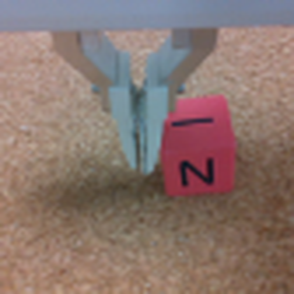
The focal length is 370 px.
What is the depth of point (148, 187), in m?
0.196
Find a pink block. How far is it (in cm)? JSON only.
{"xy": [194, 148], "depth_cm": 16.5}
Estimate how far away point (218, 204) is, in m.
0.184
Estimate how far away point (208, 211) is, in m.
0.182
